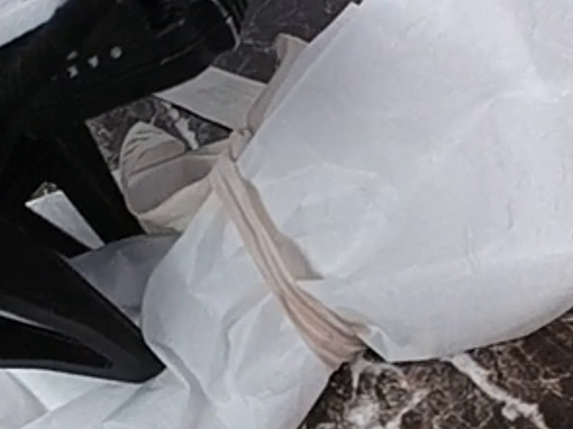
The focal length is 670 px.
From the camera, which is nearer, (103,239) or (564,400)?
(564,400)

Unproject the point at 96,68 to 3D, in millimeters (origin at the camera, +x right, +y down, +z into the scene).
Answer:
(-35, -27, 118)

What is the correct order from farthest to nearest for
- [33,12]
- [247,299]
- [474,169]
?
1. [247,299]
2. [474,169]
3. [33,12]

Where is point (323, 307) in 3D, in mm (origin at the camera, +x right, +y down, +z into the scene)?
(10, 24, 174)

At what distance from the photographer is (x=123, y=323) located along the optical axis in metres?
0.176

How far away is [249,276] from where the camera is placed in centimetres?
17.8

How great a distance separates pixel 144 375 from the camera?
0.180 metres

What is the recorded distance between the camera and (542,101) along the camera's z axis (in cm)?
14.4

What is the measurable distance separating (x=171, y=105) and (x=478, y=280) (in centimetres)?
18.1

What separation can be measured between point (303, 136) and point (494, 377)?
84 millimetres

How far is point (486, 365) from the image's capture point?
0.585 ft

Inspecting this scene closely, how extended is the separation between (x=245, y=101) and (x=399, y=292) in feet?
0.447

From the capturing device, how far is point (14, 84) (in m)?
0.107

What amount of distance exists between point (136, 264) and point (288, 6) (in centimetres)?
16.6

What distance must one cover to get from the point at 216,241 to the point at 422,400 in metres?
0.073

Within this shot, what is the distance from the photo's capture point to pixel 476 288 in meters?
0.163

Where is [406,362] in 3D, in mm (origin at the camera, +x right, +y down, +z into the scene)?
(35, 43, 189)

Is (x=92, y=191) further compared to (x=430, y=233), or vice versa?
(x=92, y=191)

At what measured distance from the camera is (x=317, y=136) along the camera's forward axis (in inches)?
6.78

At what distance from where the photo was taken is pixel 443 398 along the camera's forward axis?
0.178 m

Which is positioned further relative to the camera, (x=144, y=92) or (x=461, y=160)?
(x=461, y=160)

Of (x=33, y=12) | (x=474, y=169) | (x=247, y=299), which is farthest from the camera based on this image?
(x=247, y=299)

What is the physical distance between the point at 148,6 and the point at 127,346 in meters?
0.099
